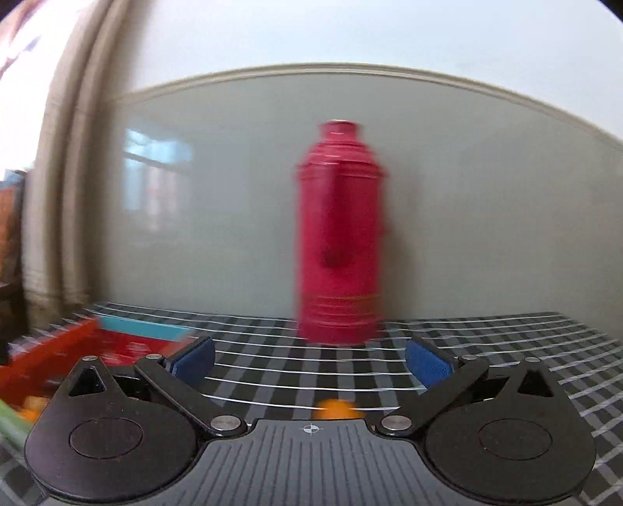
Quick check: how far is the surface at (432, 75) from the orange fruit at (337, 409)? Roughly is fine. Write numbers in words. Sixty-seven centimetres
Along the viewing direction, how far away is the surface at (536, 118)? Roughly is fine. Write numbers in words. Forty-nine centimetres
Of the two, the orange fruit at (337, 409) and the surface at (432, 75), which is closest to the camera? The orange fruit at (337, 409)
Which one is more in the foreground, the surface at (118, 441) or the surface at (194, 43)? The surface at (118, 441)
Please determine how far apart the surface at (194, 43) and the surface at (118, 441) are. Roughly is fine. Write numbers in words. Eighty-two centimetres
